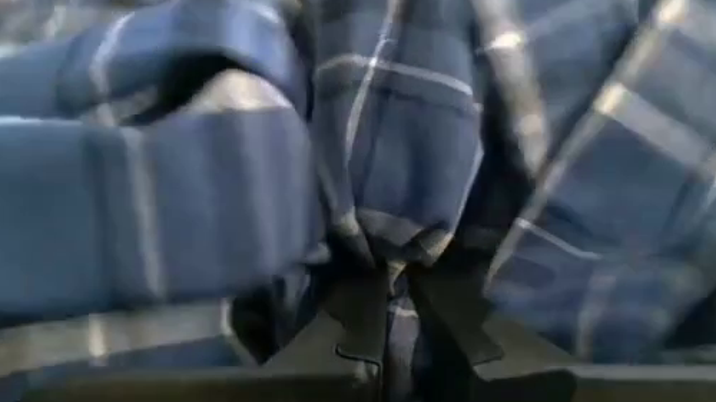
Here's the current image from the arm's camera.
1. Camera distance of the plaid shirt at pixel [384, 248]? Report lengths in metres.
0.09 metres
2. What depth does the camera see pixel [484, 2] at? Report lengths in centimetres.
9 centimetres
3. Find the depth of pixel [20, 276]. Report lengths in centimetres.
7 centimetres
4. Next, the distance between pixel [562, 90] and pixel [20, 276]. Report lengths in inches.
4 inches
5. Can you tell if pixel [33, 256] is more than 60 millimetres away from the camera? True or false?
true
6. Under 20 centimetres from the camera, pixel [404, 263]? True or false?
true
